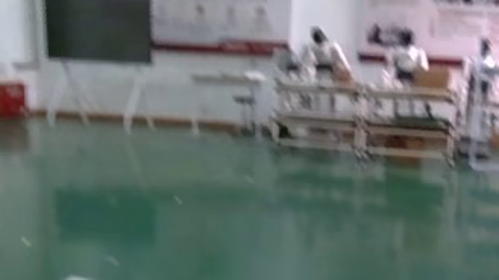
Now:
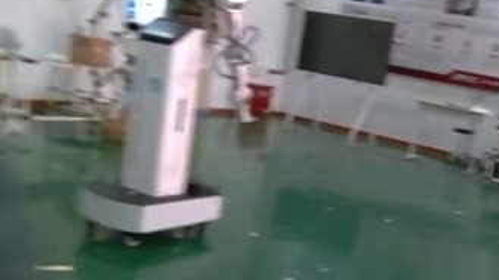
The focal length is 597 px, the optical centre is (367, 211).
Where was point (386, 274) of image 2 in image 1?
[184, 253]
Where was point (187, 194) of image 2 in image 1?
out of view
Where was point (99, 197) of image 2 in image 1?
out of view
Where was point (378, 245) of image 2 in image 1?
[173, 227]
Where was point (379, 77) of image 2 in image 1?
[146, 56]
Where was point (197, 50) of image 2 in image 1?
out of view
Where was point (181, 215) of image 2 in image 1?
out of view
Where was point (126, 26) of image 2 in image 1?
out of view
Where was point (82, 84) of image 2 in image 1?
out of view
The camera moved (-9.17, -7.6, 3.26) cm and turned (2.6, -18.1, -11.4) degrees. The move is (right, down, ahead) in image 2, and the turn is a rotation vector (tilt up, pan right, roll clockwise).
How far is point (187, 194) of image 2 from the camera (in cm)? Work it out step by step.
Same point in image 1: out of view, so can't triangulate
Depth by eye ≈ 328.4 cm
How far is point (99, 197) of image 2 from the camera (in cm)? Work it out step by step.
Same point in image 1: out of view, so can't triangulate
Depth by eye ≈ 297.4 cm
